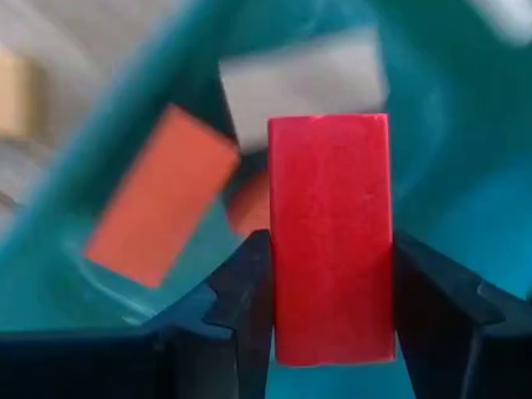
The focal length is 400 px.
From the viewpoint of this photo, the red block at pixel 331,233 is 3.7 in away.
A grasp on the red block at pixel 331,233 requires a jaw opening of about 1.1 in.
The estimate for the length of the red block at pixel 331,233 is 2.3 in.
